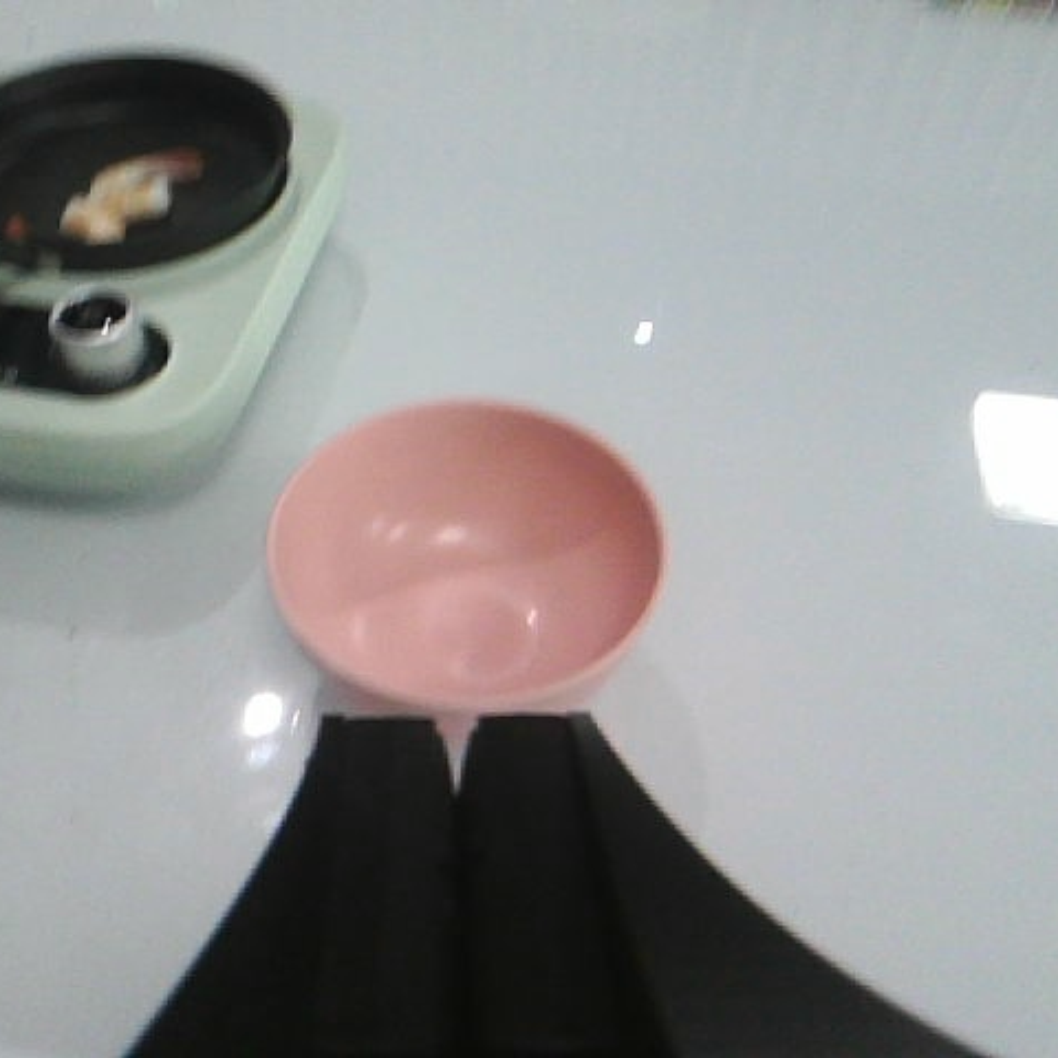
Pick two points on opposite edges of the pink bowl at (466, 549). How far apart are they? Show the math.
Physical size ≈ 13.1 cm
Edges: (270, 557), (662, 557)
Apparent size = 662 - 270 = 392 px
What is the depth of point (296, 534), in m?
0.39
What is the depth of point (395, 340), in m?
0.53
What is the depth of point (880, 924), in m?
0.33
